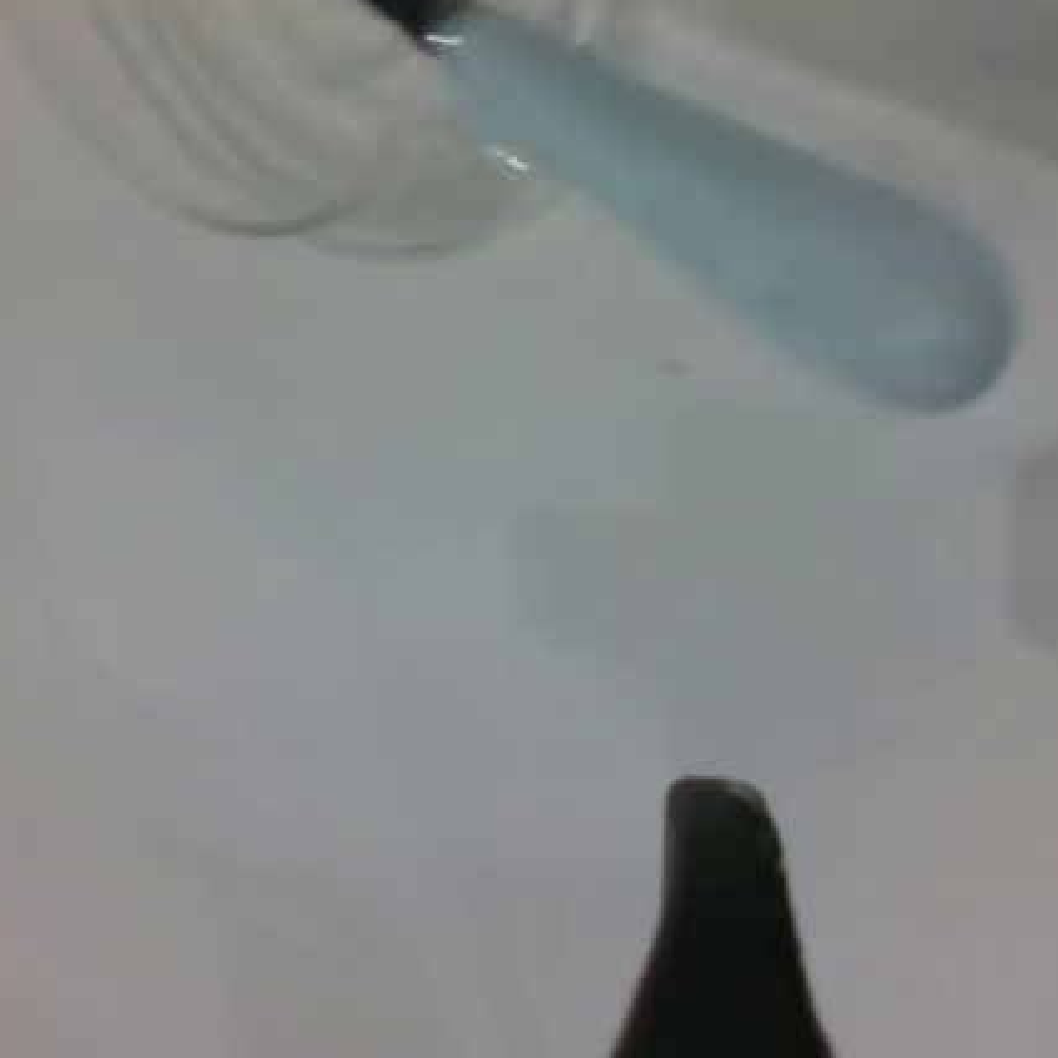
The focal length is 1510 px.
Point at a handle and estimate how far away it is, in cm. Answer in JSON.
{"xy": [859, 278], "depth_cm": 15.9}
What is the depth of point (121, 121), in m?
0.226
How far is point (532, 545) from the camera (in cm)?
21.0
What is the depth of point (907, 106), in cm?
14.7
